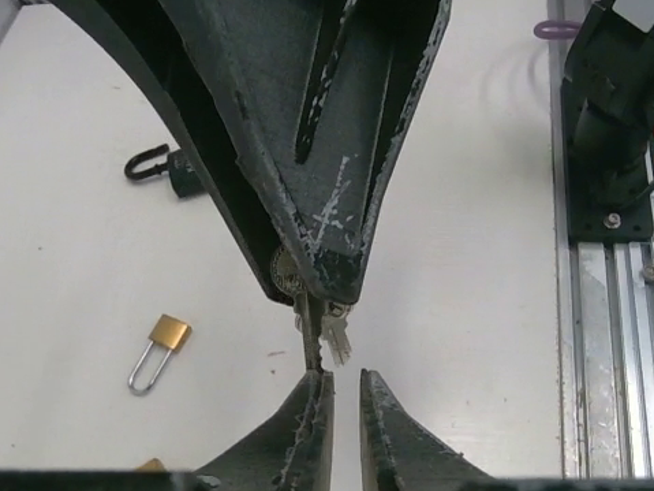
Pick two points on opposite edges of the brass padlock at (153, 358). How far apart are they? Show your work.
Real span ≈ 7.3 cm
Endpoints: (132, 391), (179, 320)
Span in pixels = √((179 - 132)² + (391 - 320)²) = 85 px
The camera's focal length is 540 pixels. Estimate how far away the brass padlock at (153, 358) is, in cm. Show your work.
Depth = focal length · real span / span in pixels = 540 · 7.3 / 85 = 46.4 cm
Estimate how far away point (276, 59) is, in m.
0.12
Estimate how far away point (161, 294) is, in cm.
50.5
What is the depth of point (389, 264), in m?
0.48
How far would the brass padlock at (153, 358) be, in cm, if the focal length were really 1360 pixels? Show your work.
Depth = focal length · real span / span in pixels = 1360 · 7.3 / 85 = 116.8 cm
